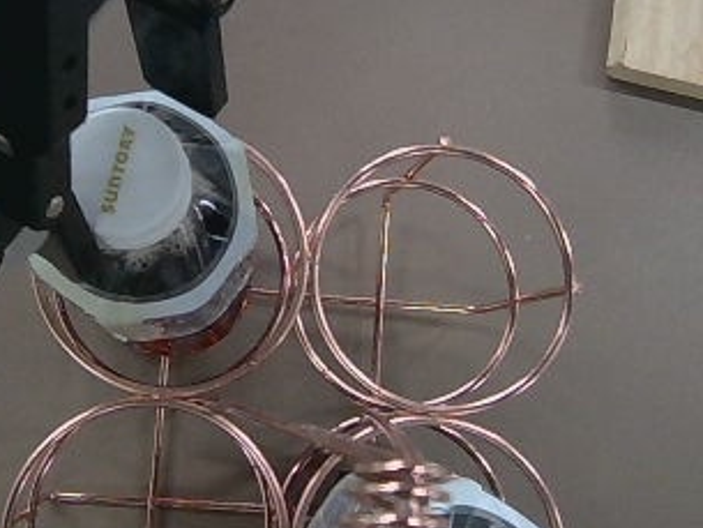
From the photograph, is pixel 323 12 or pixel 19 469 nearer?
pixel 19 469

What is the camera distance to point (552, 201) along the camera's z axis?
19.24 inches

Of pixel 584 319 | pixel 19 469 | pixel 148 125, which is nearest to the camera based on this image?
pixel 148 125

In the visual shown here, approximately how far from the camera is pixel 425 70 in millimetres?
485

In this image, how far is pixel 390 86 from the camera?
480 mm

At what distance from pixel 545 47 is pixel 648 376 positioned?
15.5 centimetres

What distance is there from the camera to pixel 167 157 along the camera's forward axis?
27.2 cm

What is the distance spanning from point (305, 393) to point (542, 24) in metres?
0.20

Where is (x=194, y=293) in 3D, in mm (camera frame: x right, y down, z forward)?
(-43, 8, 295)

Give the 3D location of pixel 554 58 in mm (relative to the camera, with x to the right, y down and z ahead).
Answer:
(93, -95, 499)

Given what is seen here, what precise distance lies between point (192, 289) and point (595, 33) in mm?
287

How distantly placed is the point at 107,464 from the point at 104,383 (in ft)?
0.11

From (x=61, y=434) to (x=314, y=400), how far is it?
10.5 centimetres

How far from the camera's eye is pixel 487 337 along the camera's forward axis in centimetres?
47.3

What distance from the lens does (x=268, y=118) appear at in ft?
1.53

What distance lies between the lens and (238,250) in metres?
0.30

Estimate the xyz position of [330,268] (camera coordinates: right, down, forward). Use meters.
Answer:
(-0.009, 0.002, 0.462)

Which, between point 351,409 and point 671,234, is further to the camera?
point 671,234

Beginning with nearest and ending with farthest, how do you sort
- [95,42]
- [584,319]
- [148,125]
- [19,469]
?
[148,125]
[19,469]
[95,42]
[584,319]

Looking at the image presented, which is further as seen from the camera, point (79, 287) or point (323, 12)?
point (323, 12)

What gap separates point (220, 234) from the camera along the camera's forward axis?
29.4 centimetres

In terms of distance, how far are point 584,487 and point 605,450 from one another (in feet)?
0.06

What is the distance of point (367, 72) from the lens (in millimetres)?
478
